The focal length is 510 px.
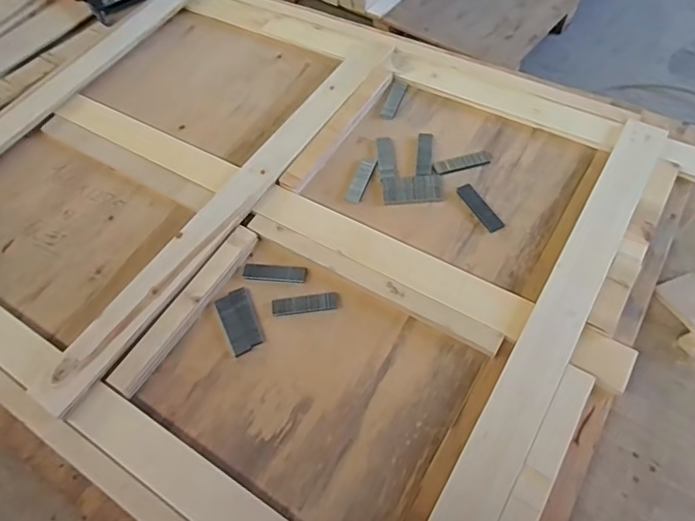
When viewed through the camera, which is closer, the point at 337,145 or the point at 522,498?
the point at 522,498

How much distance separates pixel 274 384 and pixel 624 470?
1.597 ft

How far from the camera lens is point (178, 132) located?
105.4 centimetres

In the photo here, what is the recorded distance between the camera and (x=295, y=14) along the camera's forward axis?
1.216 m

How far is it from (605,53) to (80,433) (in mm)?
2158

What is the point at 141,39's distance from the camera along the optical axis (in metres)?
1.184

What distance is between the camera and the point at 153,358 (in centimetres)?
77.7

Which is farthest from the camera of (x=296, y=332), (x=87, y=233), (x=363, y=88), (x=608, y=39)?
(x=608, y=39)

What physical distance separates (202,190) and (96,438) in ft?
1.527

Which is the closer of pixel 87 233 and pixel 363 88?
pixel 87 233

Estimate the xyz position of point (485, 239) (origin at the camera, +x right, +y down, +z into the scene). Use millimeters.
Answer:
(231, -36, 876)

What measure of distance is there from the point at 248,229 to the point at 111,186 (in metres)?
0.315

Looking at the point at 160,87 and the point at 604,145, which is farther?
the point at 160,87

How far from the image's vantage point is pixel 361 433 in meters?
0.719

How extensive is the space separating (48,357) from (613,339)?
2.709 feet

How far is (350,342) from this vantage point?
0.791 m

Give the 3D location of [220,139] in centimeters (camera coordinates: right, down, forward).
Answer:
(-26.1, -24.9, 104.7)

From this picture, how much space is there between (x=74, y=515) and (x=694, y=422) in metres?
0.853

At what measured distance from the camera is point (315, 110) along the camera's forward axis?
1.021 meters

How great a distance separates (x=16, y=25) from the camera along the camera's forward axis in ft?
3.904

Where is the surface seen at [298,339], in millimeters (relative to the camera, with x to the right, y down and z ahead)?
(-77, 123, 795)

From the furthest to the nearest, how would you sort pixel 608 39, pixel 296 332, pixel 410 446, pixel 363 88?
pixel 608 39, pixel 363 88, pixel 296 332, pixel 410 446

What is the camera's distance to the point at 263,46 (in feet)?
3.879
